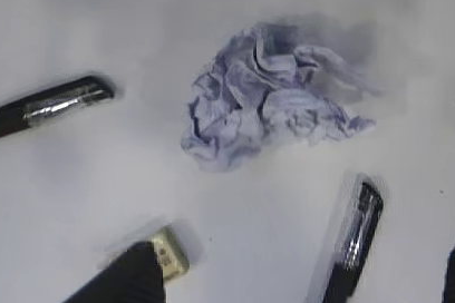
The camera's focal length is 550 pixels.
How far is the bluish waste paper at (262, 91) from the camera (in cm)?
21.7
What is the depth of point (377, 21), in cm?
24.3
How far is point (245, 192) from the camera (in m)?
0.248
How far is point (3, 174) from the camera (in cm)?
24.7
